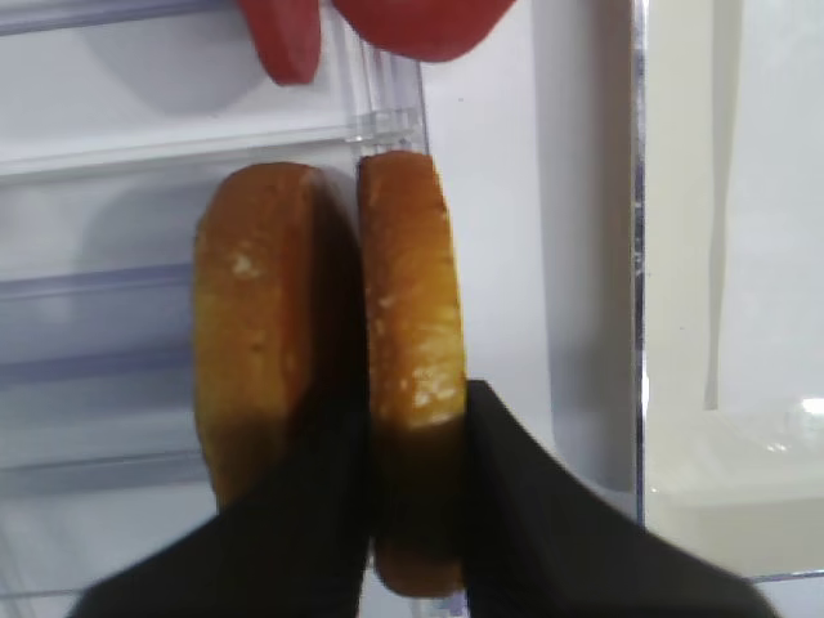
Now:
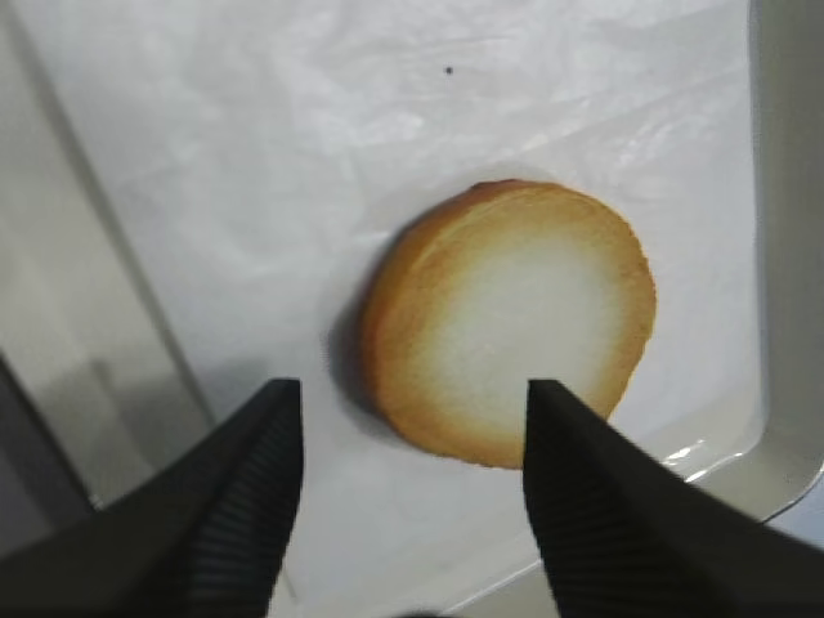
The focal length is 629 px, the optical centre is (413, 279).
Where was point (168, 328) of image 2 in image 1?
[727, 68]
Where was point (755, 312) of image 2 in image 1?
out of view
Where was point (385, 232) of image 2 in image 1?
out of view
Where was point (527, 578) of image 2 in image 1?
out of view
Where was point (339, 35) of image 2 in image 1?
out of view
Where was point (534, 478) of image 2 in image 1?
on the gripper
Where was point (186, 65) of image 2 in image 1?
out of view
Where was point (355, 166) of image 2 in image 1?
out of view
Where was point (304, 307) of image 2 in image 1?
out of view
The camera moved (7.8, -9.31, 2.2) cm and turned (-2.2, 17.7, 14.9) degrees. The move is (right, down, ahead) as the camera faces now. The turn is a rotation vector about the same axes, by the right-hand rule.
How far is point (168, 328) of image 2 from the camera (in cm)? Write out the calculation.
Same point in image 1: (727, 68)
Lens distortion: small
With the camera's turn undone = (727, 68) rotated by (2.2, -17.7, -14.9) degrees = (454, 15)
Shift in y = 15 - 328 = -313 px
Pixels from centre = 15 - 279 = -264 px
Depth = (focal length × move down - pixels from centre × move ahead) / shift = (629 × (-9.31) - (-264) × 2.2) / (-313) = (-5855.99 - (-580.8)) / (-313) = -5275.19 / (-313) = 16.9 cm
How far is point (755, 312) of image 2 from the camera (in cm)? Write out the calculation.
Same point in image 1: out of view, so can't triangulate
Depth by eye ≈ 25.2 cm
